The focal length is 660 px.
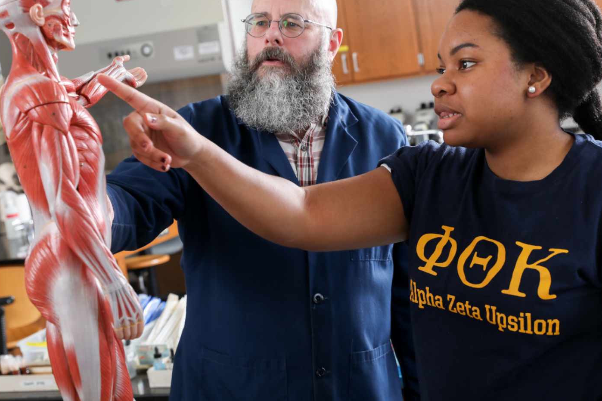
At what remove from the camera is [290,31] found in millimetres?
1291

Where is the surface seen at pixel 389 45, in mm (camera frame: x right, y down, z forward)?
(631, -1104, 4663)

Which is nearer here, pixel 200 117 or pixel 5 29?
pixel 5 29

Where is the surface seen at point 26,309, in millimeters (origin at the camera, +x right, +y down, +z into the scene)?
(-1148, 455, 2789)

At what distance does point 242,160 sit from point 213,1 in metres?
3.22

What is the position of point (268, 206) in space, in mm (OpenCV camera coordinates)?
(-48, 9, 985)

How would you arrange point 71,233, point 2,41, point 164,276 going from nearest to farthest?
point 71,233 → point 164,276 → point 2,41

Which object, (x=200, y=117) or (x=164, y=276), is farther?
(x=164, y=276)

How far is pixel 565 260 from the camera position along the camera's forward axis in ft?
2.97

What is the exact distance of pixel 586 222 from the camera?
906mm

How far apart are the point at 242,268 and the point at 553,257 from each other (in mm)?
557

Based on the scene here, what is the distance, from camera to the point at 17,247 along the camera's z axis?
327 centimetres

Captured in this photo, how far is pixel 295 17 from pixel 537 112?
513 millimetres

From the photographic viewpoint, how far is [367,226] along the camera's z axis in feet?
3.65

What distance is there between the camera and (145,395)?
1.73 m

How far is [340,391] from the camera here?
4.14 feet

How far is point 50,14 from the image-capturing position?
0.78 metres

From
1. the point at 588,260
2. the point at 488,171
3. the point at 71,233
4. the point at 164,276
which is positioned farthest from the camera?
the point at 164,276

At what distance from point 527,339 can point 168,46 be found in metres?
3.88

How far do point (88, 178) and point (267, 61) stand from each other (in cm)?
60

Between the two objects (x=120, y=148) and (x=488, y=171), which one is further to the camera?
(x=120, y=148)

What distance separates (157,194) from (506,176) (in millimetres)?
569

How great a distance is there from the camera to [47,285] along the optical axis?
0.75 metres
